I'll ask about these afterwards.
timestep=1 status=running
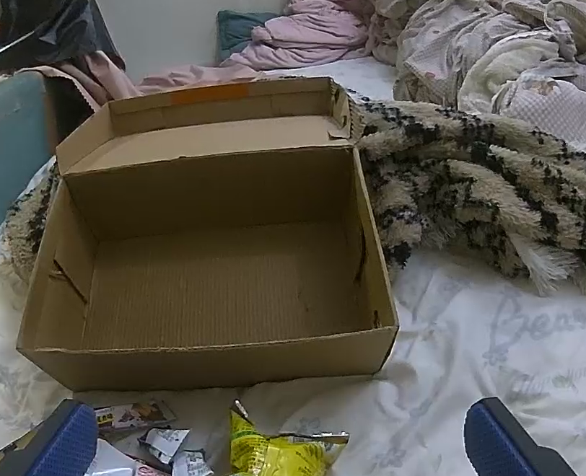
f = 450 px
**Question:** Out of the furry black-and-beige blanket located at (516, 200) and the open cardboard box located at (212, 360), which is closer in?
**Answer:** The open cardboard box

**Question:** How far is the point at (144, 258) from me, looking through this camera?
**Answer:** 17.8 inches

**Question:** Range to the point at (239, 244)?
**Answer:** 18.1 inches

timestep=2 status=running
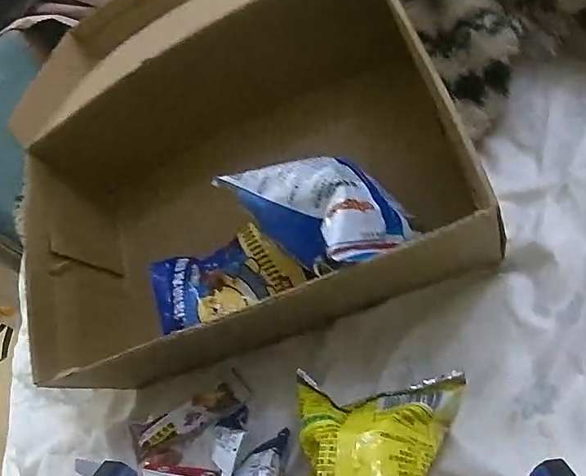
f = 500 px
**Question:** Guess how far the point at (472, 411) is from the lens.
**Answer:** 8.8 inches

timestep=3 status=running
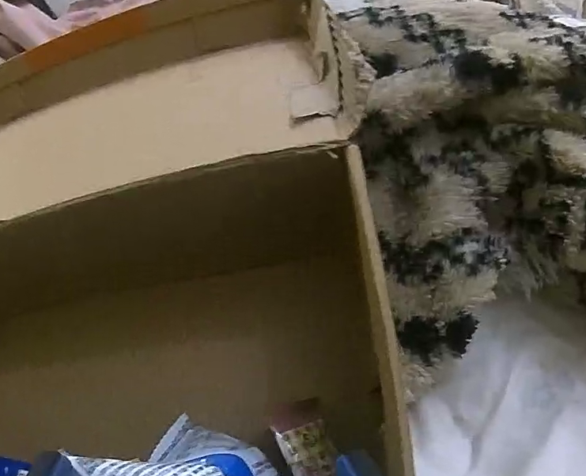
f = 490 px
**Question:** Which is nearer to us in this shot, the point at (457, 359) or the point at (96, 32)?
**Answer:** The point at (457, 359)

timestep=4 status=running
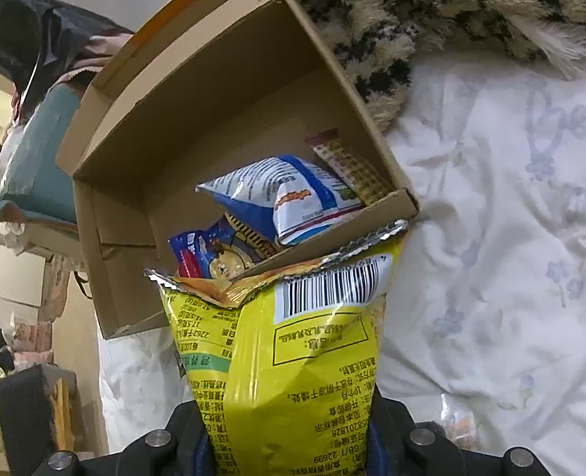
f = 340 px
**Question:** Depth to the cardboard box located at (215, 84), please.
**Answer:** 11.3 inches

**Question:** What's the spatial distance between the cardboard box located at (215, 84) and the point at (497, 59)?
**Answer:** 10.0 inches

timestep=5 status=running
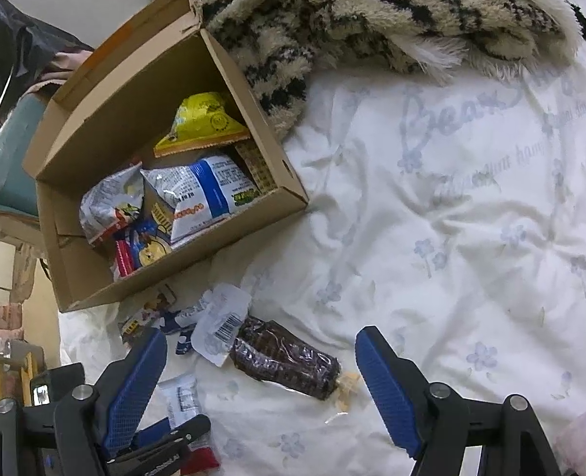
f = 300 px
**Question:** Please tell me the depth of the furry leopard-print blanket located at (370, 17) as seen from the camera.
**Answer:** 8.4 inches

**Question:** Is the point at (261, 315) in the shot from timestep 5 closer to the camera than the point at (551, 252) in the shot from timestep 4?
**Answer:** No

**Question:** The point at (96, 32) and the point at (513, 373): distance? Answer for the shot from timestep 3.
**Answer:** 13.5 inches

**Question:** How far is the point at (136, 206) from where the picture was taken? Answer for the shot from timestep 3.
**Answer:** 7.8 inches

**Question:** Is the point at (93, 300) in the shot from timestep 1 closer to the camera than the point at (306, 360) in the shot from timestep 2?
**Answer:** No

